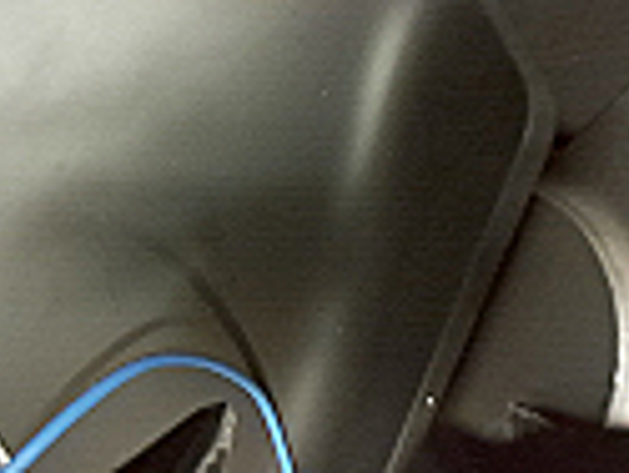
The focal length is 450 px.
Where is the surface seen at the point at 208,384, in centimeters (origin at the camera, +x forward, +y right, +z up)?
(16.2, -3.9, -5.4)

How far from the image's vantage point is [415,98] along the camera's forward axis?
154 mm

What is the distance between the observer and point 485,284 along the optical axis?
142 mm

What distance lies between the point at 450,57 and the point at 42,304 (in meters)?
0.15

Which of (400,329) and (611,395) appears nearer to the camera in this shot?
(611,395)

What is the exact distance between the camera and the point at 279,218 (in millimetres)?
158

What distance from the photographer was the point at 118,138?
13.5cm

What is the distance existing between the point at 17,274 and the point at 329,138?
109mm

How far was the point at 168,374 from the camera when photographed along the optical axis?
0.510ft

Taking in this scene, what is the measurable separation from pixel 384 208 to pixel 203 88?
72mm

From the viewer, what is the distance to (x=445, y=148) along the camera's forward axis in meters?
0.15

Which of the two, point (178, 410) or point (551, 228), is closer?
point (551, 228)

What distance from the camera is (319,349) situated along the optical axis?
0.563 ft

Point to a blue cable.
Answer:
(173, 364)

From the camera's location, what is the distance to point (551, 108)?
0.13 meters

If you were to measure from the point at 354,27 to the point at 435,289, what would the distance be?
0.09 m

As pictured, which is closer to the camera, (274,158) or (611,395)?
(611,395)

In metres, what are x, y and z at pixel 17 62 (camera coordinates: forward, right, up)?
(0.122, -0.083, 0.049)
